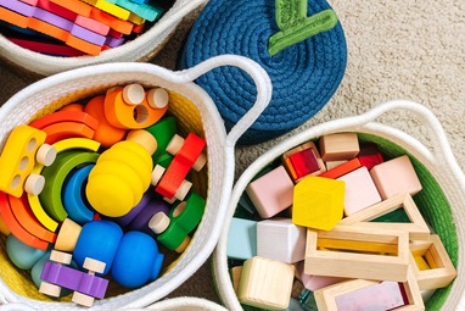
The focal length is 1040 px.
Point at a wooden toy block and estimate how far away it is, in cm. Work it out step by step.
Location: (359, 253)
Edges: (304, 251), (409, 254)
Size in the image = sqrt((409 - 304)**2 + (254 - 251)**2) = 105 px
True size ~ 9.1 cm
Distance from the camera = focal length * true size / size in the image = 1040 * 9.1 / 105 = 90.1 cm
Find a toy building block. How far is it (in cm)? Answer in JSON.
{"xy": [367, 305], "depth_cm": 90.2}
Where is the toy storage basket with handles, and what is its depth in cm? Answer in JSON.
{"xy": [55, 99], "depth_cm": 91.0}
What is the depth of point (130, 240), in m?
0.906
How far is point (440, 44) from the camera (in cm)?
106.3
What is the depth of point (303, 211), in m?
0.903
